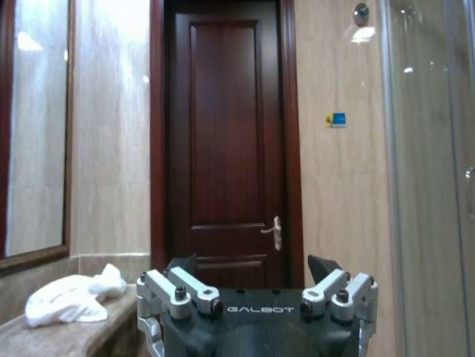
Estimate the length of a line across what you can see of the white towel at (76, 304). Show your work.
Actual size ≈ 17.4 cm
Edges: (68, 276), (82, 321)
Apparent size = sqrt((82 - 68)^2 + (321 - 276)^2) = 47 px
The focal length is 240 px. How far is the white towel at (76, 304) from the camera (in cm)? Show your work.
Depth = focal length * actual size / apparent size = 240 * 17.4 / 47 = 88.9 cm
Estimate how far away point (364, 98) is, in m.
1.398
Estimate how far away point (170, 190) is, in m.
1.421
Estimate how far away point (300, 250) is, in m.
1.299
